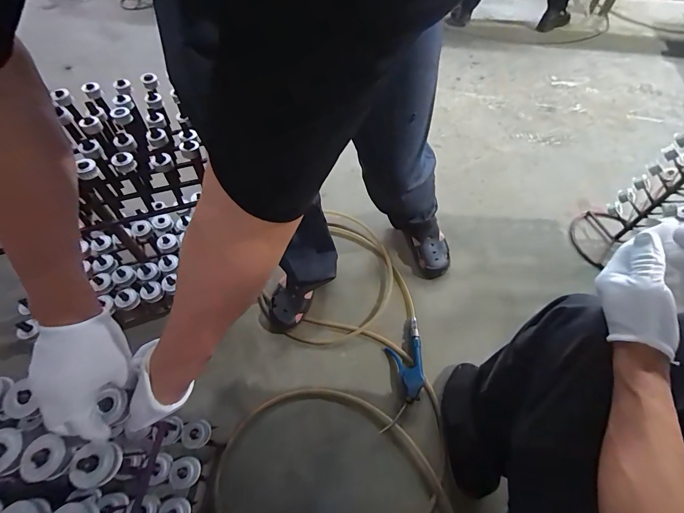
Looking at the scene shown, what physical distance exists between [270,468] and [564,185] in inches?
47.99

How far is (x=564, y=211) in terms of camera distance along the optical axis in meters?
1.071

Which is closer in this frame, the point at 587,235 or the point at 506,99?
the point at 587,235

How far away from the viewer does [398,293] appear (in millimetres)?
915

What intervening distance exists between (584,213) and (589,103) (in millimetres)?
703

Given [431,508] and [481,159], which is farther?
[481,159]

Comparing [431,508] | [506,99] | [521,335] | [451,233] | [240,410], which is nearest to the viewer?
[521,335]

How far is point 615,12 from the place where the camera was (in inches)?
71.87

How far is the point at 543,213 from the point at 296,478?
3.332ft

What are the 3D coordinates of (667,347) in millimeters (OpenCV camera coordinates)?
(322, 90, 332)

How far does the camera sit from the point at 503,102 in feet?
4.738

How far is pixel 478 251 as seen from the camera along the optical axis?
984mm

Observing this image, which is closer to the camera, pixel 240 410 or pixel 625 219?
pixel 240 410

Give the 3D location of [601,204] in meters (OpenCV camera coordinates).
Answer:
(0.827, -0.164, 1.070)

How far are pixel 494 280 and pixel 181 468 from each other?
33.00 inches

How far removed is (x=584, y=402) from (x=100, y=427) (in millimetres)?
538

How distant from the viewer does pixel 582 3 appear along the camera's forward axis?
179.1cm

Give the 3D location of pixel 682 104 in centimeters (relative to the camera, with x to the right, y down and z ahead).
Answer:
(140.2, -62.5, 138.1)

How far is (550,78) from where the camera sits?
4.935 feet

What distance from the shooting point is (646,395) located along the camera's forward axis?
321mm

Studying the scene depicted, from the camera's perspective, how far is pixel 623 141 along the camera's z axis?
127.3cm

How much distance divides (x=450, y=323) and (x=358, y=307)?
0.246 meters

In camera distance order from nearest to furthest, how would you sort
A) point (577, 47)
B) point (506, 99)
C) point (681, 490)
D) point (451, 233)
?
1. point (681, 490)
2. point (451, 233)
3. point (506, 99)
4. point (577, 47)
